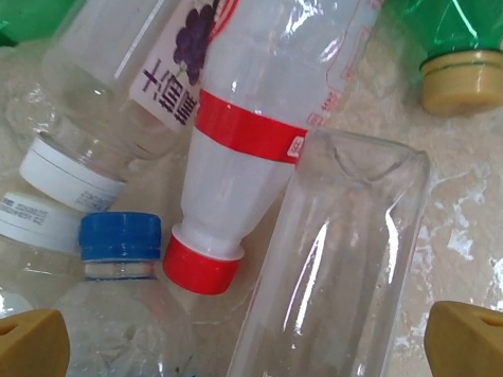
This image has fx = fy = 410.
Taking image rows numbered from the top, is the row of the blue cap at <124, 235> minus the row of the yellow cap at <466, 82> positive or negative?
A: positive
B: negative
A

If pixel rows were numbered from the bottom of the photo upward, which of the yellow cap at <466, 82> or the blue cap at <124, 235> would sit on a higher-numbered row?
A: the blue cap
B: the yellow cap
B

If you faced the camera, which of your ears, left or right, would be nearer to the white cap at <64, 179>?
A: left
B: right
B

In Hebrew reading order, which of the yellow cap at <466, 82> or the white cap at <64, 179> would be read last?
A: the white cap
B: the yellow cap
A

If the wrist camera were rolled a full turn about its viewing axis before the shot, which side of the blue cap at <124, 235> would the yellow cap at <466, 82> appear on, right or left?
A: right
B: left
A

